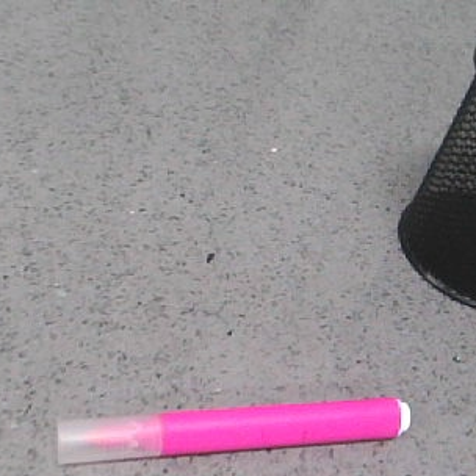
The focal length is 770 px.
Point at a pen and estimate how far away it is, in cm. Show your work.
Location: (265, 426)
Edges: (58, 442), (410, 415)
Apparent span = sqrt((410 - 58)^2 + (442 - 415)^2) = 353 px
Actual span ≈ 13.0 cm
Distance from the camera = focal length * actual span / apparent span = 770 * 13.0 / 353 = 28.4 cm
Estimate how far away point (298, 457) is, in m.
0.288
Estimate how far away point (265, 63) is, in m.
0.451
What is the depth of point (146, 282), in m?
0.327
